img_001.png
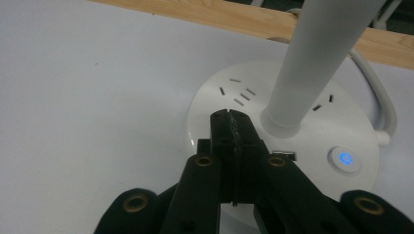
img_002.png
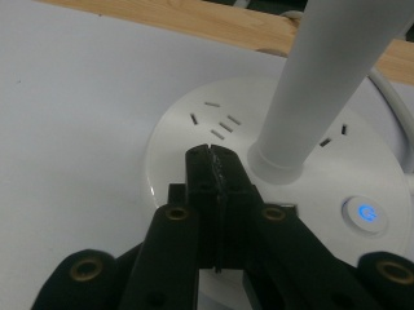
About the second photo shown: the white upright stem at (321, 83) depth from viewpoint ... 82 mm.
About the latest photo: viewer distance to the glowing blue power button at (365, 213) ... 116 mm.
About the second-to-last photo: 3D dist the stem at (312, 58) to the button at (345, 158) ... 67 mm.
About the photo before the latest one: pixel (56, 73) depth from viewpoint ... 194 mm.
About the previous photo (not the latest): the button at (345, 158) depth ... 116 mm.
